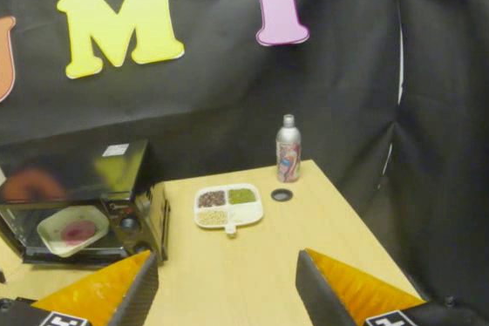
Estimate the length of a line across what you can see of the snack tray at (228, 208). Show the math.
Physical span ≈ 16.3 cm
Edges: (194, 212), (262, 206)
Span in the image = √((262 − 194)² + (212 − 206)²) = 68 px
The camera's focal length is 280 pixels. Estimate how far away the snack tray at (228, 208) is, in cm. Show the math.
Depth = focal length × physical span / span in the image = 280 × 16.3 / 68 = 67.1 cm
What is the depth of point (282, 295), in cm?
41.0
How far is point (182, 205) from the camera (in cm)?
69.9
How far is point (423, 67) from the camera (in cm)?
68.5
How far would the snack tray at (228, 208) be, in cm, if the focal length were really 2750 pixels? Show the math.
Depth = focal length × physical span / span in the image = 2750 × 16.3 / 68 = 659.2 cm
